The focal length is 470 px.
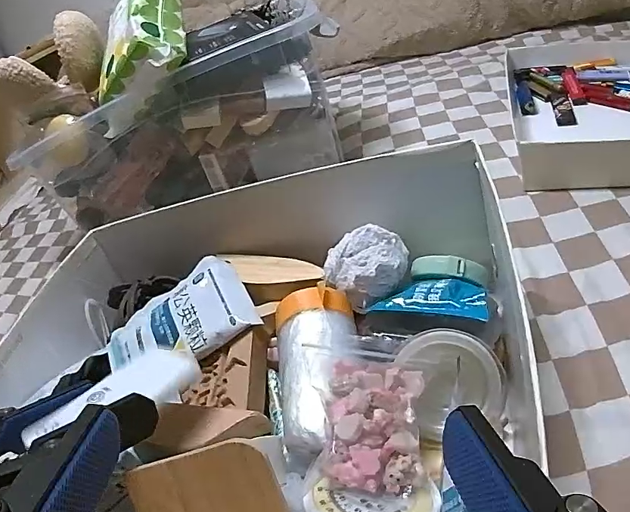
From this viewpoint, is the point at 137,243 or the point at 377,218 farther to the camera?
the point at 137,243

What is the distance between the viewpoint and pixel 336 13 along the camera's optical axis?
2.824 feet

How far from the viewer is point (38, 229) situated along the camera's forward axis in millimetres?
718

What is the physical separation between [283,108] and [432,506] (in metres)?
0.399

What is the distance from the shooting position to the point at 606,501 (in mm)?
171

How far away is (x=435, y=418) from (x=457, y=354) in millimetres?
31

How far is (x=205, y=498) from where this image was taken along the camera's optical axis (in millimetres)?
145

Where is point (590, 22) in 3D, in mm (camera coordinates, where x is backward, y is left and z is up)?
(-709, -539, 458)

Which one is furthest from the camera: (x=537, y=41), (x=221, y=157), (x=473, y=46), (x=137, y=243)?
(x=473, y=46)

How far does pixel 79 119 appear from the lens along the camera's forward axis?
0.411 metres

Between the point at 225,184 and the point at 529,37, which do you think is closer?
the point at 225,184

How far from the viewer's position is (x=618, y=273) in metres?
0.284

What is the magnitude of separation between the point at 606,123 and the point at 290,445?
484 mm

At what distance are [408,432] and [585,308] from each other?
0.185m

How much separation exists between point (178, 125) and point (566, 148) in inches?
14.59

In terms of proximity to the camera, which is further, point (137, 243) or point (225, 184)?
point (225, 184)

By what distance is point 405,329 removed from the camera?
232 mm

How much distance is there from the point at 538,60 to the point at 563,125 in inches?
7.04

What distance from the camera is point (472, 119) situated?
0.543 metres

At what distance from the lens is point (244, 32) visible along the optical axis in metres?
0.422

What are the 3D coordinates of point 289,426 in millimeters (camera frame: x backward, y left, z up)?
(-187, 10, -72)

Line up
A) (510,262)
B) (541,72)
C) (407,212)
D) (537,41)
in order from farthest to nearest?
1. (537,41)
2. (541,72)
3. (407,212)
4. (510,262)

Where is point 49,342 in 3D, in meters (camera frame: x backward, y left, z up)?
(-0.296, 0.192, -0.061)
